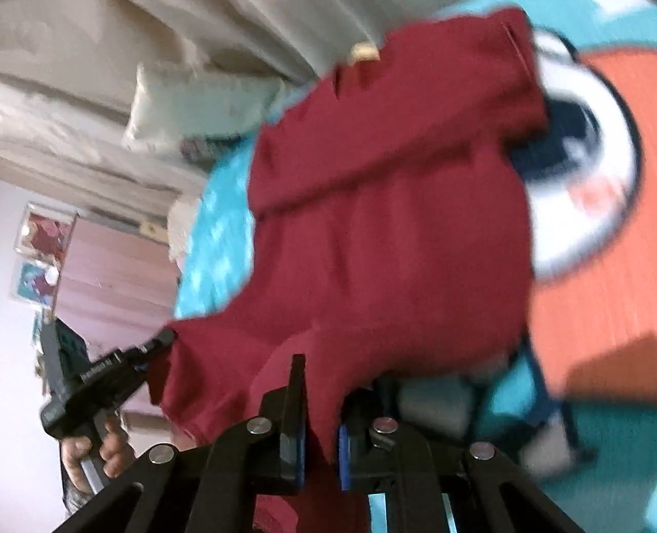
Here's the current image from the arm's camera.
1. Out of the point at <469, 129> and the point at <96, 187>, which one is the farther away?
point at <96, 187>
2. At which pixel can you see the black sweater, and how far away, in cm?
no black sweater in view
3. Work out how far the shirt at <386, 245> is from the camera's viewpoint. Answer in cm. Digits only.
20.6
